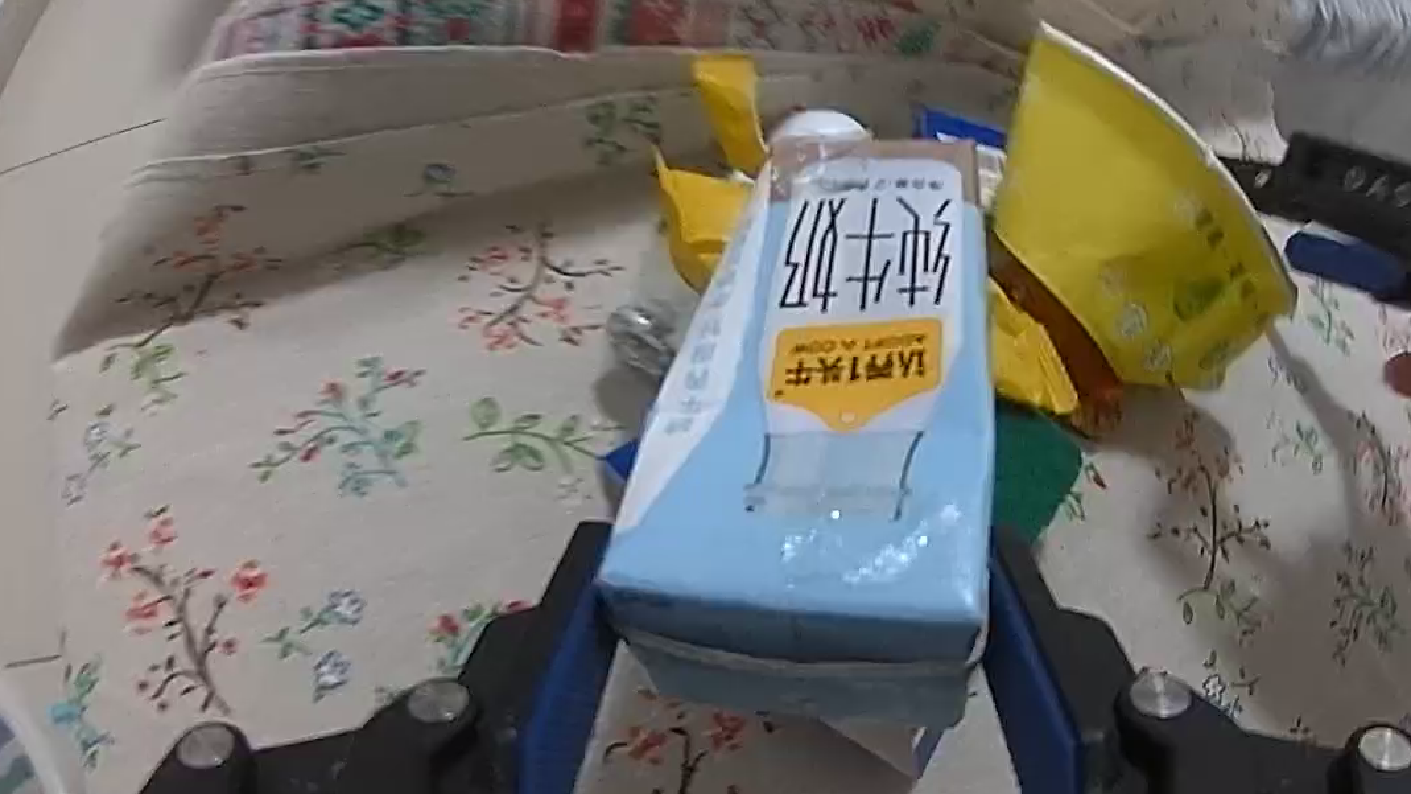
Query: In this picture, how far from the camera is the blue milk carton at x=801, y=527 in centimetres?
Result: 9.8
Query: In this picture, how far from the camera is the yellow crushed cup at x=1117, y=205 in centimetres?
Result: 22.9
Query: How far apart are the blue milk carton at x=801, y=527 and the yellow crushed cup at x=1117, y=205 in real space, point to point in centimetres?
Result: 17.5
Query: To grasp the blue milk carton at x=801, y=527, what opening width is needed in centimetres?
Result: 4.8
